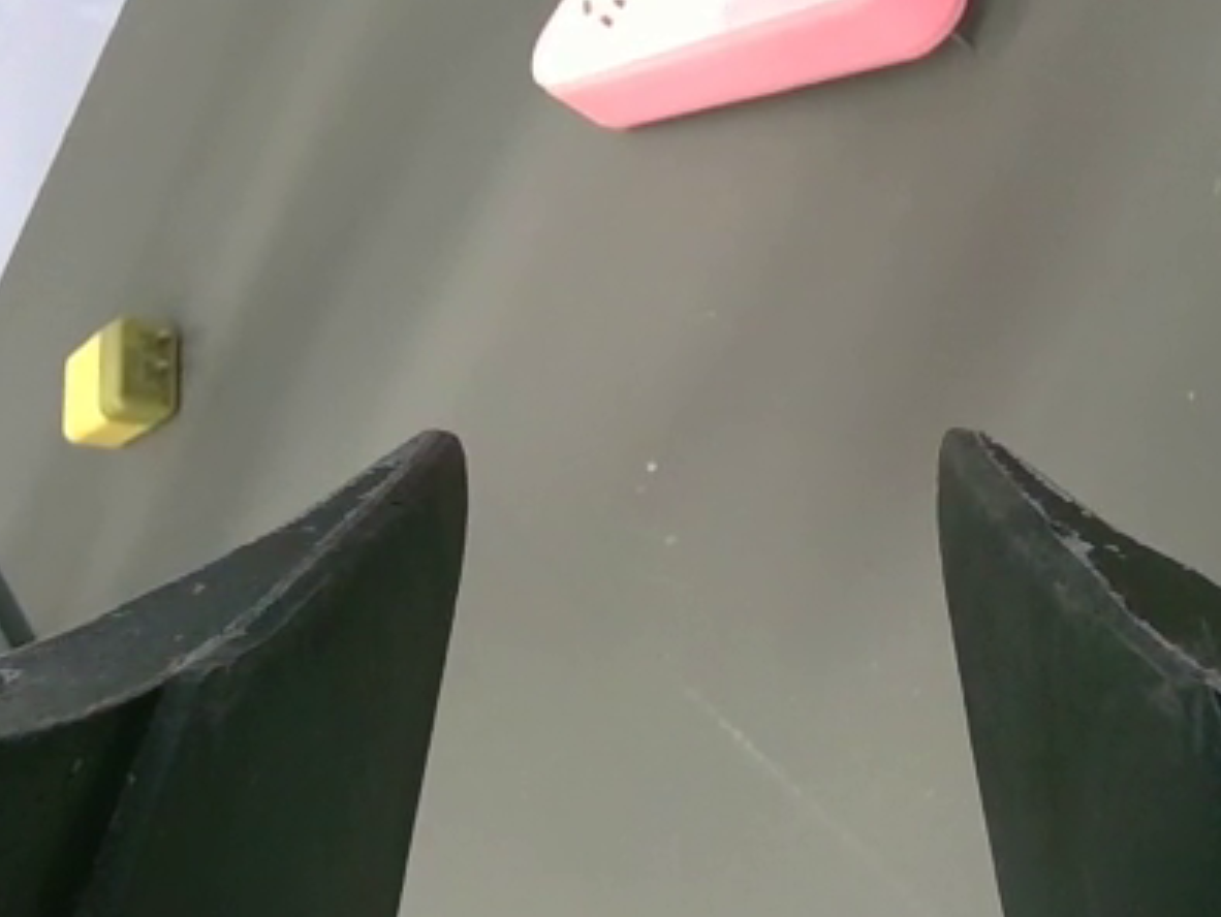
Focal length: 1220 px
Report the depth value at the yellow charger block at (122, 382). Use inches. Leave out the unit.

18.8

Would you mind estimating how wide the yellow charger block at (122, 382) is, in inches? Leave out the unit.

1.8

